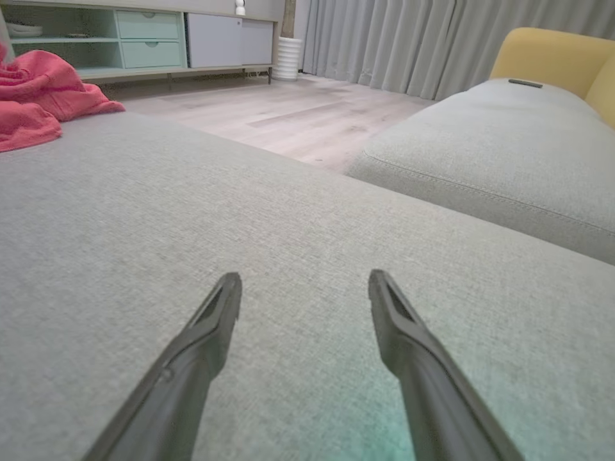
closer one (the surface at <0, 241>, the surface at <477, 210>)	The surface at <0, 241>
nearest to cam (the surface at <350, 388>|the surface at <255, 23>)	The surface at <350, 388>
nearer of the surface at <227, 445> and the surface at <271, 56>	The surface at <227, 445>
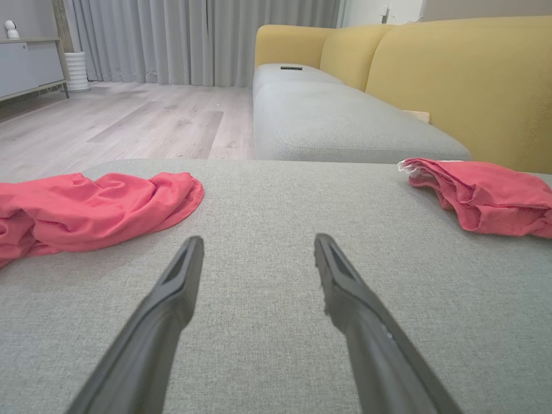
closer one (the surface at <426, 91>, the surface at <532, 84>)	The surface at <532, 84>
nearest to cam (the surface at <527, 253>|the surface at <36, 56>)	The surface at <527, 253>
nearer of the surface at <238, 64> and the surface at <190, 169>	The surface at <190, 169>
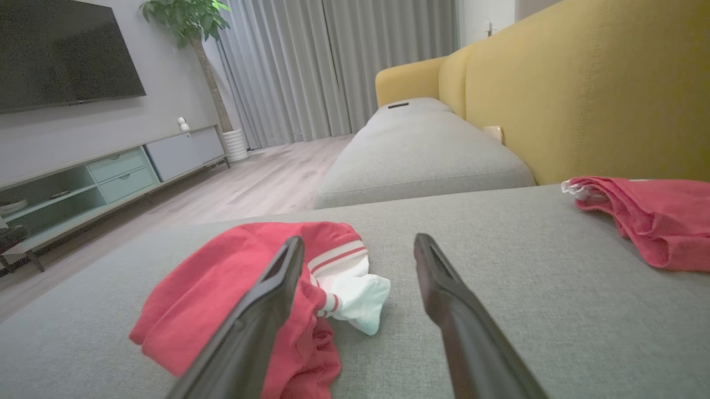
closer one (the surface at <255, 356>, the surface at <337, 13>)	The surface at <255, 356>
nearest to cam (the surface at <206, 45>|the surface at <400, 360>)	The surface at <400, 360>
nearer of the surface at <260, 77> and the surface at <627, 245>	The surface at <627, 245>
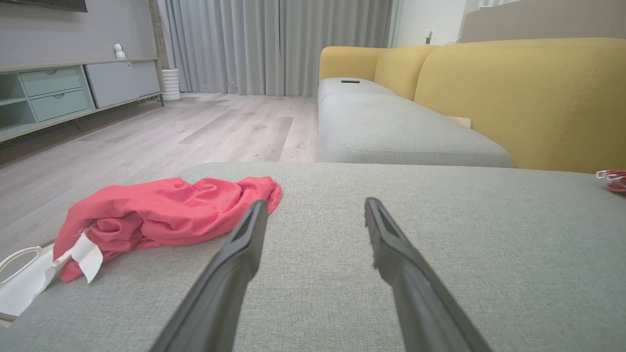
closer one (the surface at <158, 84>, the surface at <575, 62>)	The surface at <575, 62>
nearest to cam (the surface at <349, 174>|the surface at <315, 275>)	The surface at <315, 275>
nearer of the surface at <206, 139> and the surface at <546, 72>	The surface at <546, 72>
